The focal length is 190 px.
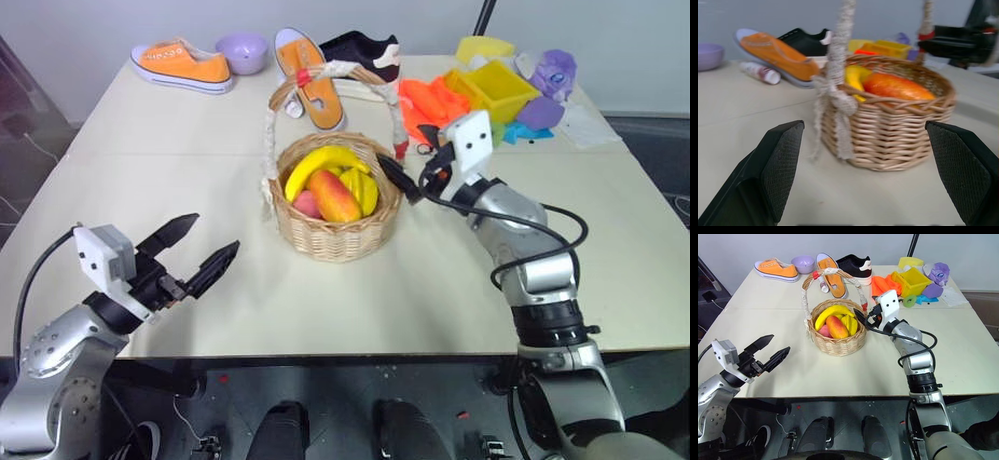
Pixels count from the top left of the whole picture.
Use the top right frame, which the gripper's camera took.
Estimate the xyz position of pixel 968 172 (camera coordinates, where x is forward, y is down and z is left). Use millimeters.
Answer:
(67, 22, -44)

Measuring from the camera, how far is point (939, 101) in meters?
0.21

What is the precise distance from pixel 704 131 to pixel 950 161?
324mm

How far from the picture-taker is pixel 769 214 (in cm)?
6.6

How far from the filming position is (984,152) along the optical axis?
0.07m

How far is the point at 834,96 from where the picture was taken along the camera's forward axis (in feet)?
0.65

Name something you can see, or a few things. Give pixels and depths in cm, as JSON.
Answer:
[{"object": "basket", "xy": [895, 127], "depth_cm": 20.2}, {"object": "small bottle", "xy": [758, 73], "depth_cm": 45.3}]

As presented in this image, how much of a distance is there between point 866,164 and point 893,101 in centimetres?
8.8

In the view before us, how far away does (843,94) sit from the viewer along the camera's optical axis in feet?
0.65

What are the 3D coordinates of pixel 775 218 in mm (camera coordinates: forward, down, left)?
(67, 38, 27)

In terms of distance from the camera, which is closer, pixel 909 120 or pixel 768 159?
pixel 768 159

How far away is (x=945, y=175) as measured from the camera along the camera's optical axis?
84mm

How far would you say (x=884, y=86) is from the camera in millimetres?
248

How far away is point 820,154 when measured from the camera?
0.26m

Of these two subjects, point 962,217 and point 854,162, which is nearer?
point 962,217

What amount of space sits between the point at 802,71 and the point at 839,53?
0.26 meters

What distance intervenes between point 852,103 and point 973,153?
0.14 metres

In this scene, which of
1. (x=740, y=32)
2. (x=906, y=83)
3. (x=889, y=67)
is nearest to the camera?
(x=906, y=83)
